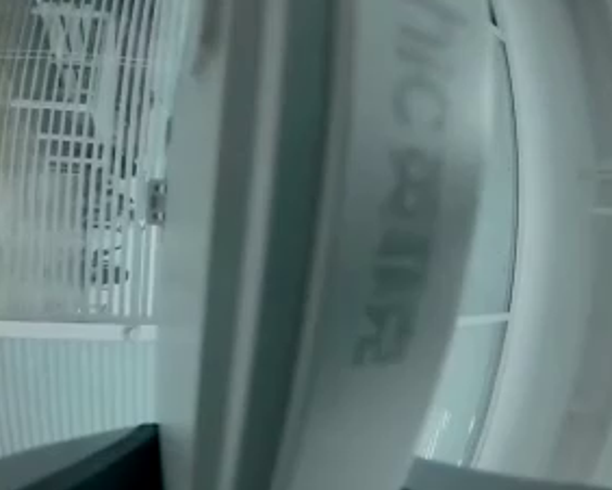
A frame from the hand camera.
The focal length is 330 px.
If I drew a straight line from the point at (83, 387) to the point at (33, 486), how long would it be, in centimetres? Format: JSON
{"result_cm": 51.5}
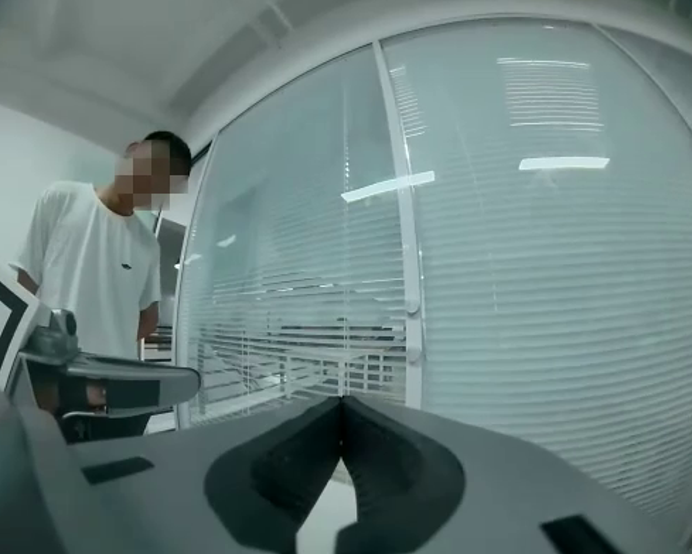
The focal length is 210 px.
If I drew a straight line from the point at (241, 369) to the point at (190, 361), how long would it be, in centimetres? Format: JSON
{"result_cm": 36.0}
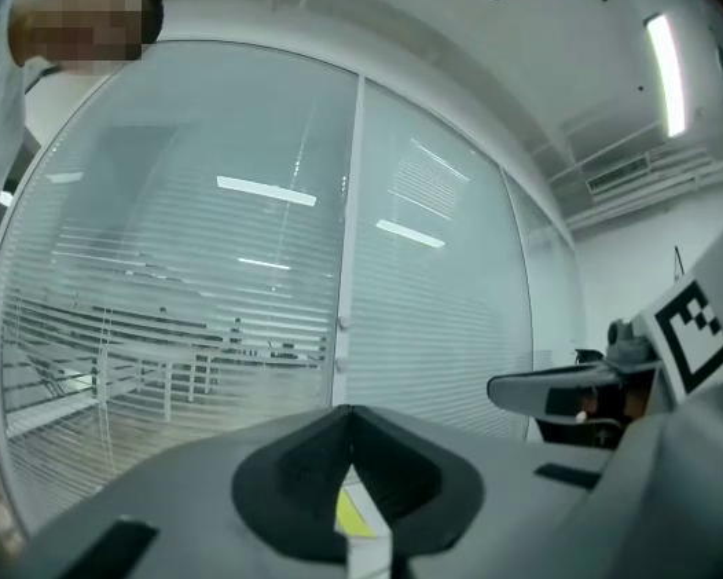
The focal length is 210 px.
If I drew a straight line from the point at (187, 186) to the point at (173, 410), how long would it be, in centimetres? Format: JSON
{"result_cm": 44.7}
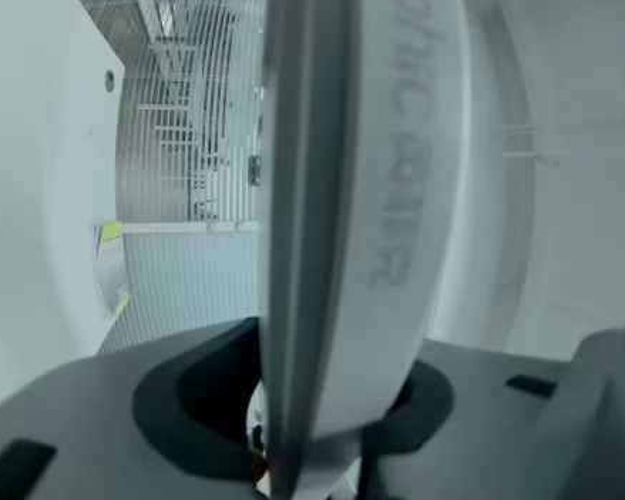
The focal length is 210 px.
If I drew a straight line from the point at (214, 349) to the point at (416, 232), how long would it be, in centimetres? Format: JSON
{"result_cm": 8.0}
